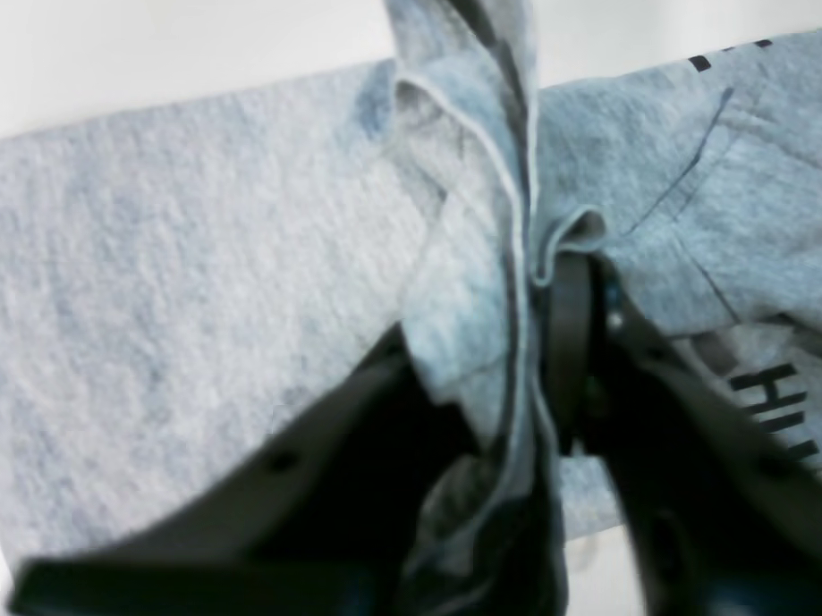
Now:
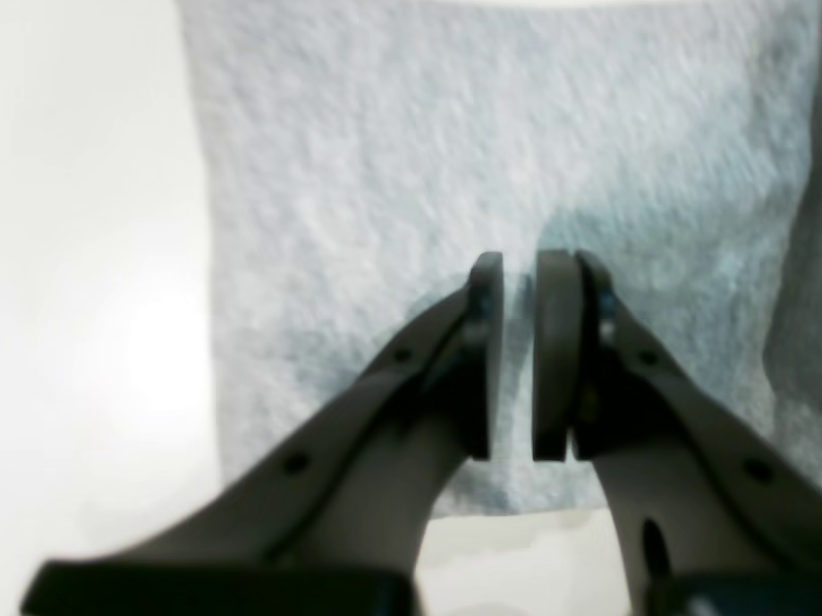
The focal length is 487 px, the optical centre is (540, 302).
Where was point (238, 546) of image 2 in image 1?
on the gripper
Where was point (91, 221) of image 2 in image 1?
out of view
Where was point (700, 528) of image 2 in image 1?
on the gripper
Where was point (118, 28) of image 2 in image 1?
out of view
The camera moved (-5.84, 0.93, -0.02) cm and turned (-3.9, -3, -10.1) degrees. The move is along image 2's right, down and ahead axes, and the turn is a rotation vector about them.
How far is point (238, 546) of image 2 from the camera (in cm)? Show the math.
Same point in image 1: it moves with the camera, so can't triangulate
Depth by eye ≈ 5.0 cm
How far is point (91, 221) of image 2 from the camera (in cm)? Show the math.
Same point in image 1: out of view, so can't triangulate
Depth by eye ≈ 16.2 cm
